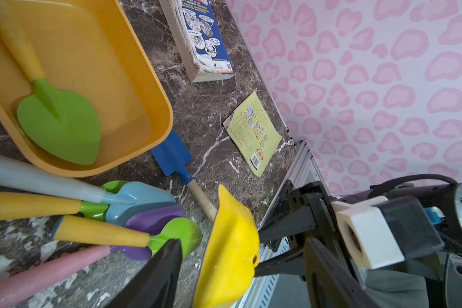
Along the approach direction, how far is the green-bladed shovel at [61, 125] past the fingertips? (Unit: centimeters) Digits only. 16.0
For alignment with the green-bladed shovel at [61, 125], what lateral step should the arm take? (Unit: centimeters) Digits only. Positive means right. -23.2
